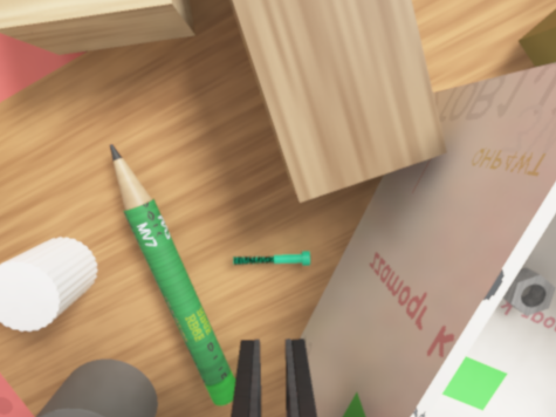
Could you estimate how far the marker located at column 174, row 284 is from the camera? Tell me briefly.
Maybe 14.3 cm.
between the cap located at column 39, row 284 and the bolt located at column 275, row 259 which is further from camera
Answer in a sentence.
The bolt is the farther one.
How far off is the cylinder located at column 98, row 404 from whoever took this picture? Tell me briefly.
About 13.7 cm from the camera.
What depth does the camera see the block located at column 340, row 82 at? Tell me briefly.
Roughly 10.1 cm.
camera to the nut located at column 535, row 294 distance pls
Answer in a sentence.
It's 15.5 cm away.
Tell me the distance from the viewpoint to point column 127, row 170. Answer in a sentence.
I'd say 13.8 cm.
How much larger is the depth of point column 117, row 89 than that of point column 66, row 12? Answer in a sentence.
It's 3.7 cm farther away.
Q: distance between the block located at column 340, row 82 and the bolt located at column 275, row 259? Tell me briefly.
Just about 7.7 cm.
